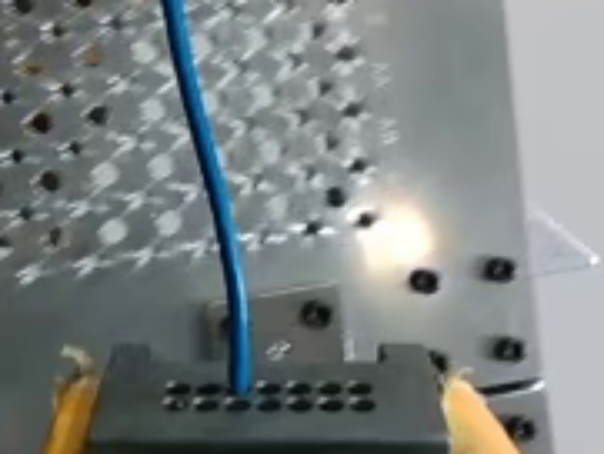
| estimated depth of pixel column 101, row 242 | 345 mm |
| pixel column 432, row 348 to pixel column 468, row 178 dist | 64 mm |
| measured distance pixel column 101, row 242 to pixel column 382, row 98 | 113 mm |
